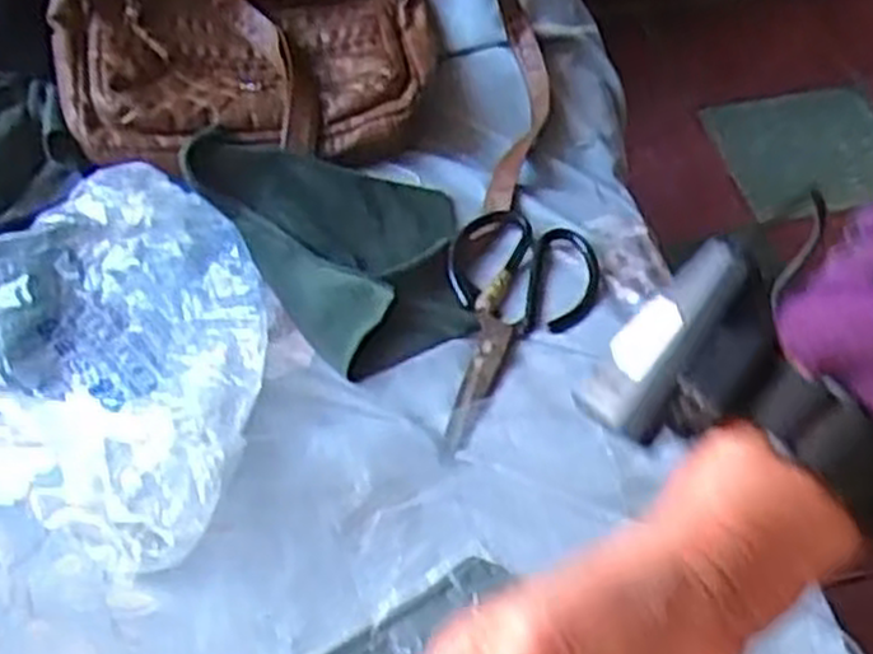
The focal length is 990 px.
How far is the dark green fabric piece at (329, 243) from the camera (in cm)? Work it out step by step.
Edges: (205, 135), (384, 371)
Actual span ≈ 21.8 cm
Apparent span = √((384 − 205)² + (371 − 135)²) = 296 px
Depth = focal length × actual span ÷ apparent span = 990 × 21.8 ÷ 296 = 72.9 cm
